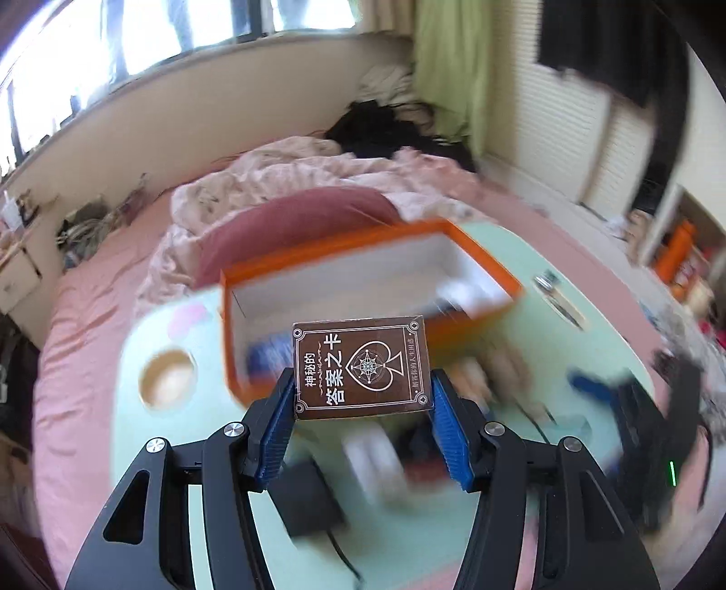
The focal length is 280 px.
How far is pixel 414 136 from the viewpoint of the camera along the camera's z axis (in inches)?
37.56

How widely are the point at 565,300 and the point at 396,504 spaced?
1.043 feet

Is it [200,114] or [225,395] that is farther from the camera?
[200,114]

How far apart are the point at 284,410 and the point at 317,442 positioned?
0.442 feet

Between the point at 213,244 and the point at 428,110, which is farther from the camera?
the point at 428,110

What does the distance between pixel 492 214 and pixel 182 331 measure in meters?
0.907

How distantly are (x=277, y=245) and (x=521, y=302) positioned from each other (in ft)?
1.032

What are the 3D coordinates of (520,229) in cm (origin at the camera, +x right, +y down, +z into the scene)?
(50.8, -24.2, 76.3)

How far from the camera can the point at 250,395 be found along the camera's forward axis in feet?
0.532

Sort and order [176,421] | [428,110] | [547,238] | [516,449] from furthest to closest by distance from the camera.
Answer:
1. [428,110]
2. [547,238]
3. [176,421]
4. [516,449]

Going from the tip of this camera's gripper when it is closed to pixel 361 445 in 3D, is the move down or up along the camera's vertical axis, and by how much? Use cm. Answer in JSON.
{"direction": "down", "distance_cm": 5.4}

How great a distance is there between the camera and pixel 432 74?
2.648 ft

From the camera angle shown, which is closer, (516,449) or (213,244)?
(516,449)

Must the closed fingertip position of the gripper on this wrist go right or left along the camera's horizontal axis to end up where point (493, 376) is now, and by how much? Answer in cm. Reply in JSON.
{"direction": "right", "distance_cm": 10.3}

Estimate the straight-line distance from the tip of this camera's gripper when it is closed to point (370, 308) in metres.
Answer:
0.166

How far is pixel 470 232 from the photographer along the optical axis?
0.404 m

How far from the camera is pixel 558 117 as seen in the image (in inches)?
23.96

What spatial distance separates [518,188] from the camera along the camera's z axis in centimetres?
91.4

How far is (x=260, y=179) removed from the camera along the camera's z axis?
2.039 ft

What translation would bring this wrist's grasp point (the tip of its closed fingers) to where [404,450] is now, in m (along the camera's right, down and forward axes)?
(0.032, 0.069, 0.050)

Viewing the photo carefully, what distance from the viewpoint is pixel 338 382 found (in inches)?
4.14

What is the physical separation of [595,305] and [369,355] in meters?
0.776

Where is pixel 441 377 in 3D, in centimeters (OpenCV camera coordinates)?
(3.1, 2.7, 10.1)

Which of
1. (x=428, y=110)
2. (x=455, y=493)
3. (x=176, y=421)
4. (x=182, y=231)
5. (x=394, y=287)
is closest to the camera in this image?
(x=455, y=493)

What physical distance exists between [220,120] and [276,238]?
1.023 metres

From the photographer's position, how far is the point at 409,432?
0.614ft

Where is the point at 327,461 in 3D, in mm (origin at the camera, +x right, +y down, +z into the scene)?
(-25, 120, 192)
